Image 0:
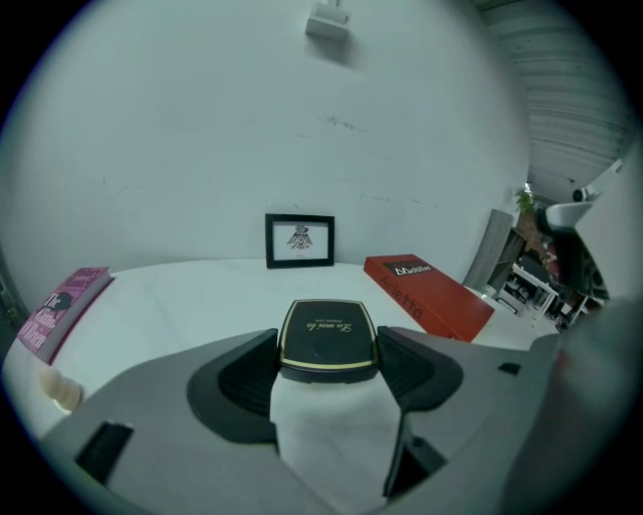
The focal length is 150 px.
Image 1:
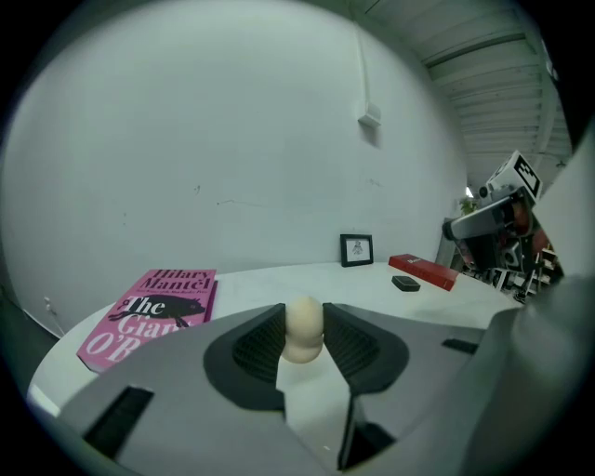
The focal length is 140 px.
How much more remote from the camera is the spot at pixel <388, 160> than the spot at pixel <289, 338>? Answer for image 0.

0.226 m

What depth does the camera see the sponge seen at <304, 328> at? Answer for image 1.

0.100 m

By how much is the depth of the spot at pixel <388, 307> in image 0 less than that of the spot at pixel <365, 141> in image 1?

0.195 m

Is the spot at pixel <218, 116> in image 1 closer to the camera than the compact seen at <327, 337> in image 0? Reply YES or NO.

NO

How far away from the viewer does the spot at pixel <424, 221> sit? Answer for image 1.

0.691 m

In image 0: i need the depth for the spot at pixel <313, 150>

0.274 m

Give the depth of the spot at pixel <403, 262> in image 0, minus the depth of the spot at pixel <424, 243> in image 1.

-0.399 m

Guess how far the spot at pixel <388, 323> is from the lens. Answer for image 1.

0.064 m

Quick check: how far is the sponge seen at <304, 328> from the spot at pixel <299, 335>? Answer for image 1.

0.007 m

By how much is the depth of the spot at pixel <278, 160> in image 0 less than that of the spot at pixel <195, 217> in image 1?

0.054 m

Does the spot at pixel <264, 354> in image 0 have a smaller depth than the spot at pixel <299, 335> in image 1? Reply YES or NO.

YES

